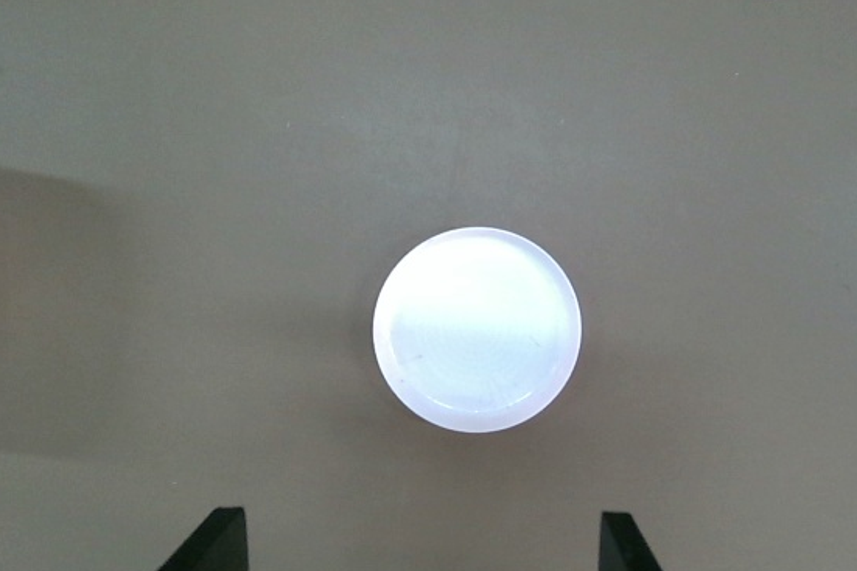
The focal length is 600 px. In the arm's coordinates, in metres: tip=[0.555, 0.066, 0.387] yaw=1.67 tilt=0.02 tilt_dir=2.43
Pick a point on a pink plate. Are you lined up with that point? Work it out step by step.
Pink plate: pixel (478, 327)
Going straight down, the gripper lands at: (447, 329)
Gap right in the image ≈ 0.027 m
Gap up in the image ≈ 0.000 m
Image right, in the arm's axes = (cos(yaw), sin(yaw)) = (cos(1.67), sin(1.67)) = (-0.099, 0.995)
Image up, in the arm's axes = (-sin(yaw), cos(yaw)) = (-0.995, -0.099)
Move = gap right · image right + gap up · image up = 0.027 · (-0.099, 0.995) + 0.000 · (-0.995, -0.099) = (-0.003, 0.027) m
New position = tip + move = (0.555, 0.066) + (-0.003, 0.027) = (0.552, 0.093) m
Distance to move = √((-0.003)² + 0.027²) = 0.027 m
Lined up (within 0.02 m)? 0.027 ≥ 0.02, so no
